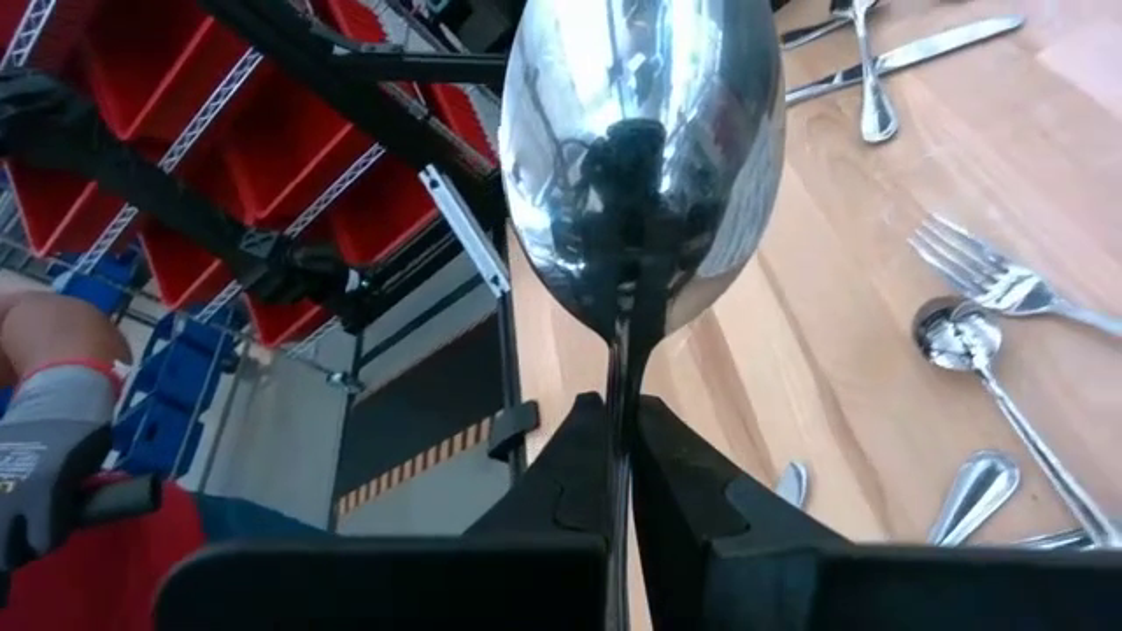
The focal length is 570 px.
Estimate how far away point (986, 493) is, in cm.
25.5
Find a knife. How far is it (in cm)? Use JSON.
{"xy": [965, 35], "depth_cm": 36.7}
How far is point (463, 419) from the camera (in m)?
1.854
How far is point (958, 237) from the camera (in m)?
0.316
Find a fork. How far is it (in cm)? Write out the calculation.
Position in the image: (991, 279)
Endpoints: (1000, 312), (1027, 266)
Size in pixels = sqrt((1027 - 1000)**2 + (312 - 266)**2) = 53 px
True size ~ 2.8 cm
Distance = focal length * true size / size in pixels = 570 * 2.8 / 53 = 30.1 cm
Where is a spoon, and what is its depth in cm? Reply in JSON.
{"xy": [956, 332], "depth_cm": 28.9}
